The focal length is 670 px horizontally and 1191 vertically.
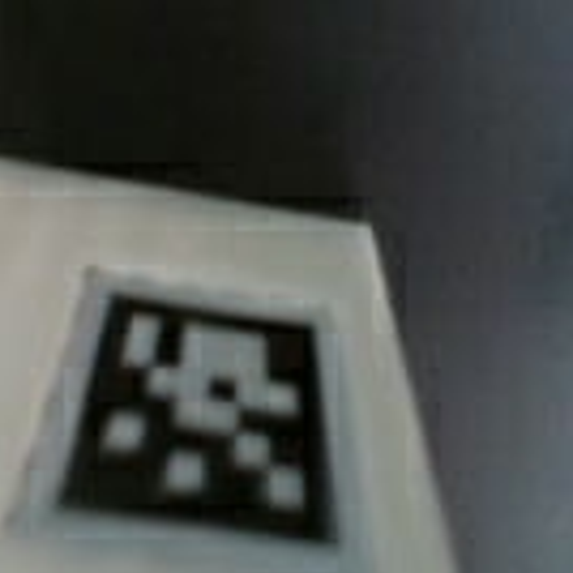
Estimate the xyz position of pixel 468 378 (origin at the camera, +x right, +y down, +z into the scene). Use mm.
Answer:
(22, 6, 86)

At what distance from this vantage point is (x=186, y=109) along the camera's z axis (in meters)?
0.076

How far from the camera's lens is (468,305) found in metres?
0.083

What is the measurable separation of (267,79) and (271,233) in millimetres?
10

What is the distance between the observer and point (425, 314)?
0.083m

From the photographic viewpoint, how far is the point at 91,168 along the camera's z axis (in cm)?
7.8

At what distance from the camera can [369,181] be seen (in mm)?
79

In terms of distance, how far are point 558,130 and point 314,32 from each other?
0.093ft

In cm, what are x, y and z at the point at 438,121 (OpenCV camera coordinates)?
(1.7, -1.1, 7.8)

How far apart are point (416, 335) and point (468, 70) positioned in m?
0.019

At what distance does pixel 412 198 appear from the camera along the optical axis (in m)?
0.080

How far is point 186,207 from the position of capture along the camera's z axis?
0.079 m

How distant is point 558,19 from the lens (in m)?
0.076

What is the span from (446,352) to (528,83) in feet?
0.066

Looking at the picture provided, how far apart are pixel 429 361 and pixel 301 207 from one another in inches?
0.77

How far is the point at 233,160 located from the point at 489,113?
2.9 centimetres

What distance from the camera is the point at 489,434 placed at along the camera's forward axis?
8.8cm

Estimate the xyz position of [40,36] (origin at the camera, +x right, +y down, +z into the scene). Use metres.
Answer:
(-0.027, -0.016, 0.074)
